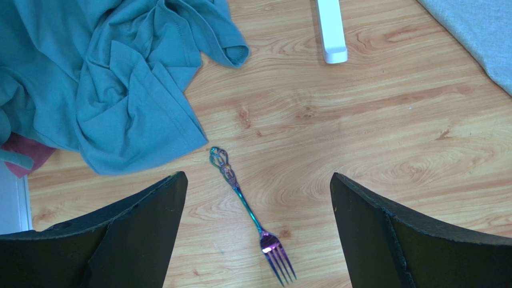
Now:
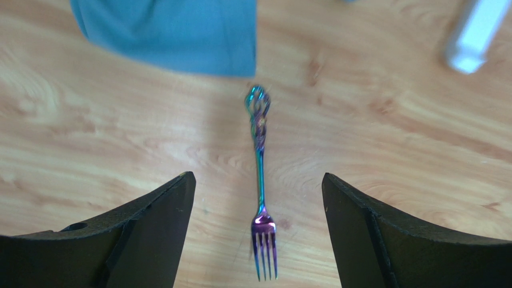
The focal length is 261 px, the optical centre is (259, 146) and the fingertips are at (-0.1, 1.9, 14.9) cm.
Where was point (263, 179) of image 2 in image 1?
[249, 207]
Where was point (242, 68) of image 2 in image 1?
[196, 141]
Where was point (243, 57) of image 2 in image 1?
[193, 135]
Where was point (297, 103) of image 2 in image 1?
[245, 144]
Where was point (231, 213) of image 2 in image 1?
[241, 244]
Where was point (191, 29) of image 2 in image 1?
[156, 136]
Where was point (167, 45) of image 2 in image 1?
[145, 152]
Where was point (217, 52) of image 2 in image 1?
[176, 141]
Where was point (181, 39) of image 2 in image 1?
[152, 145]
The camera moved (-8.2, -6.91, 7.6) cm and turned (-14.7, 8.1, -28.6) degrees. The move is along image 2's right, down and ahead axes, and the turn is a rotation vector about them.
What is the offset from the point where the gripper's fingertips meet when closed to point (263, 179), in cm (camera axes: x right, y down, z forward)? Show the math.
Match in image 1: (249, 207)
Lens distortion: small
With the camera's turn undone = (249, 207) rotated by (14.7, -8.1, 28.6) degrees = (202, 121)
Shift in x = 202 - 263 = -61 px
Pixels from centre = 202 - 259 = -57 px
Depth = (focal length × move right - pixels from centre × move ahead) / shift = (261 × (-8.2) - (-57) × 7.6) / (-61) = (-2140.2 - (-433.2)) / (-61) = -1707 / (-61) = 28.0 cm
Right of the camera = (x - centre x) × depth / focal length = (263 - 259) × 28.0 / 261 = 0.4 cm
Down from the camera = (y - centre y) × depth / focal length = (179 - 146) × 28.0 / 261 = 3.5 cm
Offset = (right, down, depth) - fingertips = (0.4, 3.5, 28.0) - (-0.1, 1.9, 14.9) = (0.5, 1.6, 13.1) cm
Would the fingertips close on that exact spot? no
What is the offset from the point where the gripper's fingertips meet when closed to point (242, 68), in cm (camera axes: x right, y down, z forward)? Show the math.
Match in image 1: (196, 141)
Lens distortion: small
With the camera's turn undone = (196, 141) rotated by (14.7, -8.1, 28.6) degrees = (181, 30)
Shift in x = 181 - 242 = -61 px
Pixels from centre = 181 - 259 = -78 px
Depth = (focal length × move right - pixels from centre × move ahead) / shift = (261 × (-8.2) - (-78) × 7.6) / (-61) = (-2140.2 - (-592.8)) / (-61) = -1547.4 / (-61) = 25.4 cm
Right of the camera = (x - centre x) × depth / focal length = (242 - 259) × 25.4 / 261 = -1.7 cm
Down from the camera = (y - centre y) × depth / focal length = (68 - 146) × 25.4 / 261 = -7.6 cm
Offset = (right, down, depth) - fingertips = (-1.7, -7.6, 25.4) - (-0.1, 1.9, 14.9) = (-1.6, -9.5, 10.5) cm
Would the fingertips close on that exact spot? no
